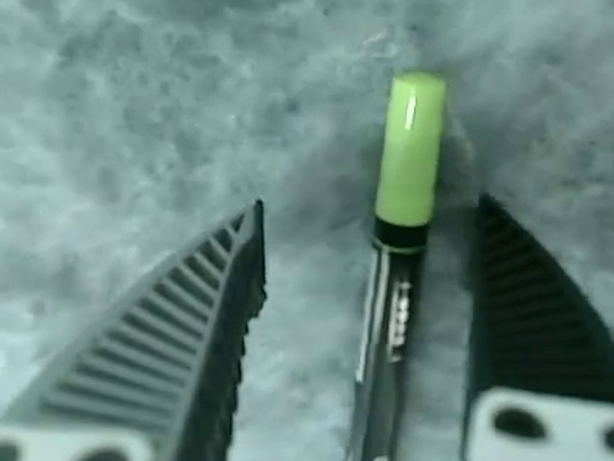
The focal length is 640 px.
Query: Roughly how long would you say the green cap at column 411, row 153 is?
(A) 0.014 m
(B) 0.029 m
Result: (B) 0.029 m
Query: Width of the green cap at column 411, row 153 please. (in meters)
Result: 0.010 m
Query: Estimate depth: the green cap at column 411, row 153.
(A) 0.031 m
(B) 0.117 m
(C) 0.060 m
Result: (B) 0.117 m
